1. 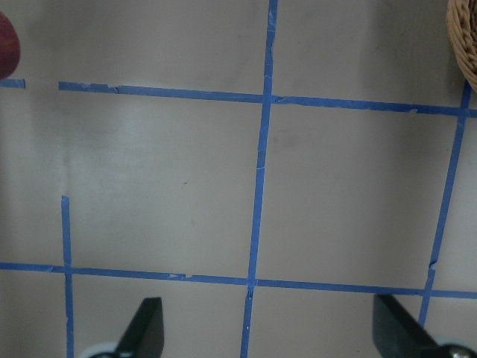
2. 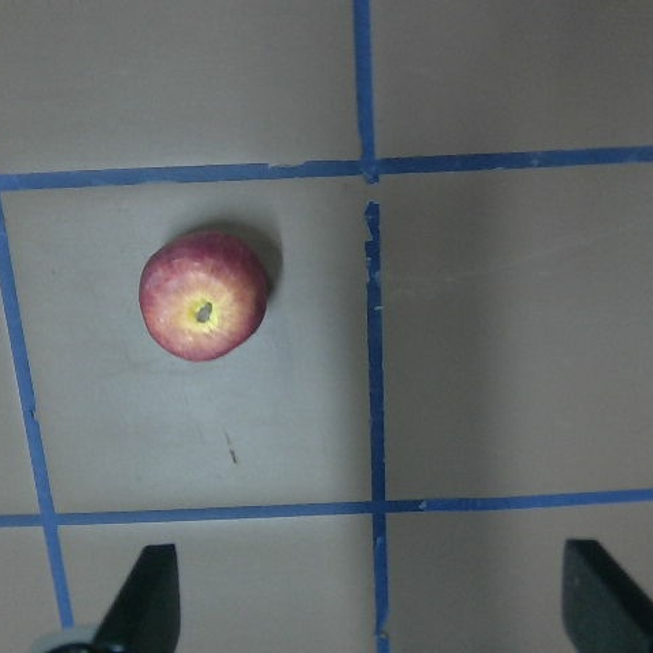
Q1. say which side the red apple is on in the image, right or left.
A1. left

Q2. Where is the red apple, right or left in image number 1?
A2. left

